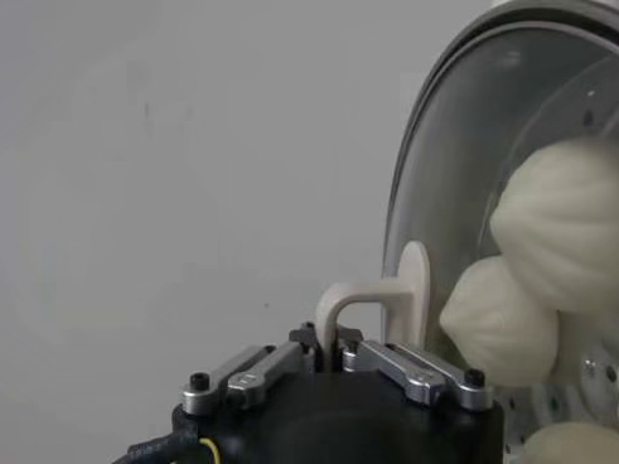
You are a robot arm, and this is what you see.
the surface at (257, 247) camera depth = 48.4 centimetres
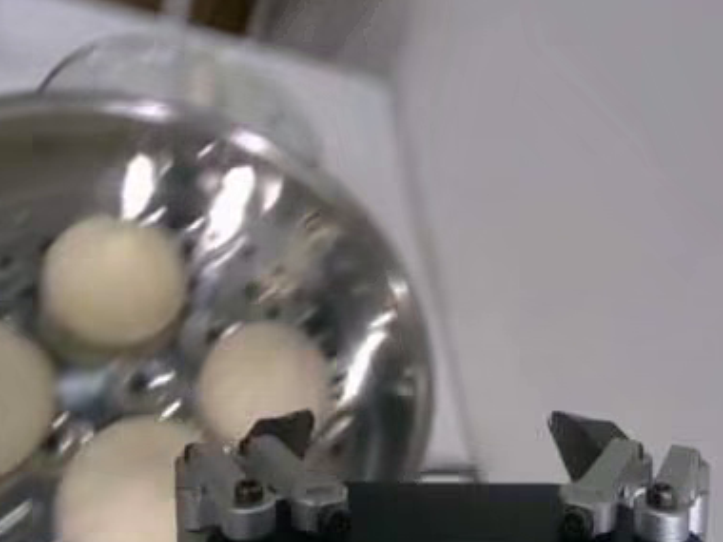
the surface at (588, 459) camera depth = 18.1 centimetres
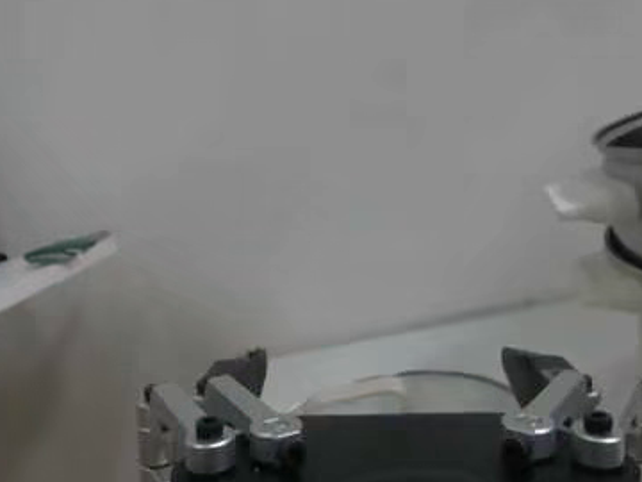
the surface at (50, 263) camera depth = 56.3 centimetres
